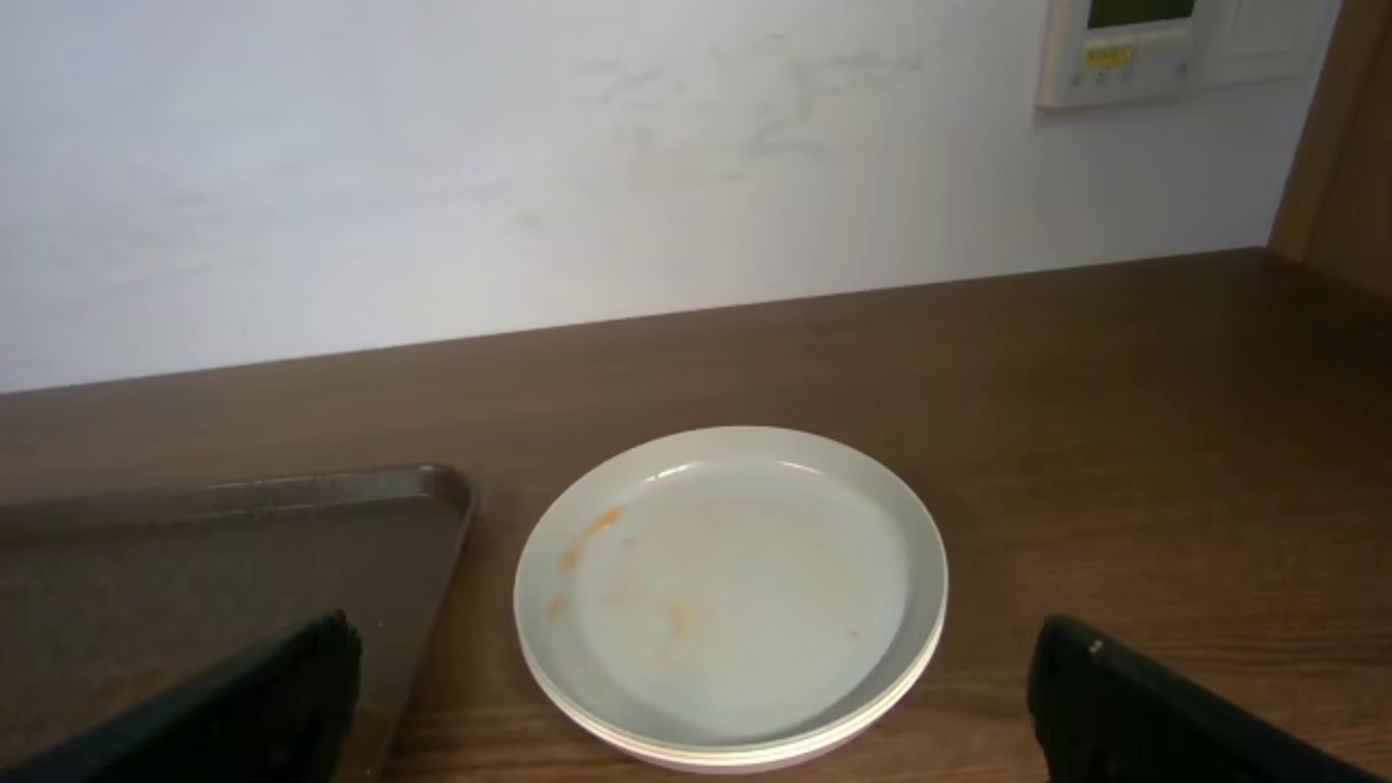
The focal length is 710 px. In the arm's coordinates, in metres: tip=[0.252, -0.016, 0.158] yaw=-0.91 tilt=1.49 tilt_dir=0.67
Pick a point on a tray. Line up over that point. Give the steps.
Tray: at (157, 577)
Spot straight below the gripper: below the image
Offset right in the image ≈ -0.305 m
Offset up in the image ≈ 0.211 m
Image right, in the arm's axes = (cos(yaw), sin(yaw)) = (cos(-0.91), sin(-0.91)) = (0.614, -0.790)
Image up, in the arm's axes = (-sin(yaw), cos(yaw)) = (0.790, 0.614)
Move = offset right × image right + offset up × image up = -0.305 × (0.614, -0.790) + 0.211 × (0.790, 0.614) = (-0.021, 0.371) m
New position = tip + move = (0.252, -0.016) + (-0.021, 0.371) = (0.231, 0.355) m
Distance to move = √((-0.021)² + 0.371²) = 0.372 m
Lined up already (within 0.02 m)? 0.372 ≥ 0.02, so no
